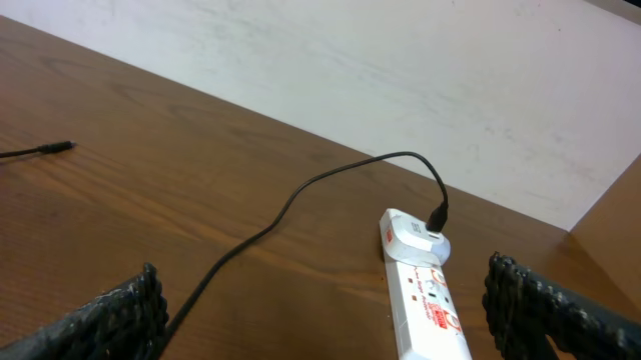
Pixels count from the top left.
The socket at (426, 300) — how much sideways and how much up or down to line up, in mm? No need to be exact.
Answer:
104 millimeters right and 167 millimeters down to line up with the socket at (426, 300).
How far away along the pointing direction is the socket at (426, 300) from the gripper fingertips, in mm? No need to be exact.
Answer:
165 millimeters in the pointing direction.
